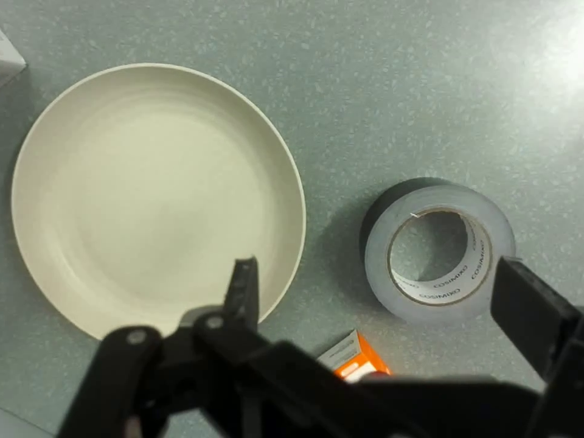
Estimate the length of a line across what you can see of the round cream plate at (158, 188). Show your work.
Physical size ≈ 25.0 cm
Edge pixels: (11, 219), (299, 177)
Apparent size = √((299 − 11)² + (219 − 177)²) = 291 px
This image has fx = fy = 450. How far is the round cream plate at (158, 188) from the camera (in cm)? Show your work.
Depth = focal length × physical size ÷ apparent size = 450 × 25.0 ÷ 291 = 38.7 cm
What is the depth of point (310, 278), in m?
0.419
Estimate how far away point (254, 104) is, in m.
0.389
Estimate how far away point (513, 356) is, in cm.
42.3
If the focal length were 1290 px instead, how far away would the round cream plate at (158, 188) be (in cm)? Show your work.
Depth = focal length × physical size ÷ apparent size = 1290 × 25.0 ÷ 291 = 110.8 cm
